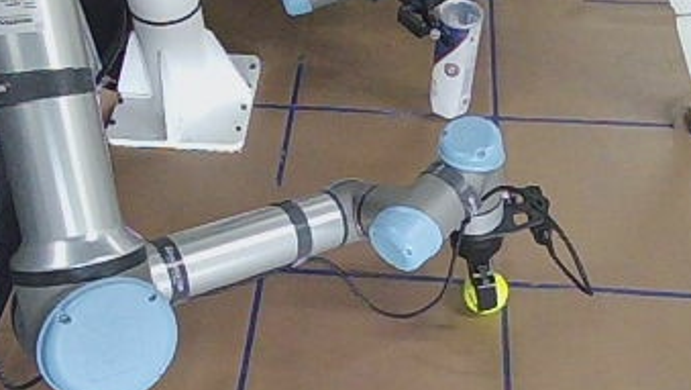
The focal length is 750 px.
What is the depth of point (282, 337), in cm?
117.9
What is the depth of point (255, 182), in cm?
136.2
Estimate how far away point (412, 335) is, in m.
1.178
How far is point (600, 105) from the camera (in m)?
1.486
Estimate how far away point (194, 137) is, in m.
1.411
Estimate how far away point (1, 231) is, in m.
0.627
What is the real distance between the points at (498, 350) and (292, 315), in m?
0.328
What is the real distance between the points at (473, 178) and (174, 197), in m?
0.656
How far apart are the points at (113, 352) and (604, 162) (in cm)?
104.6
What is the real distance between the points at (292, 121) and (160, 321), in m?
0.873
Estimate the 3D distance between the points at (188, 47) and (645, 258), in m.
0.870
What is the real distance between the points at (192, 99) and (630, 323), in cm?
88.1
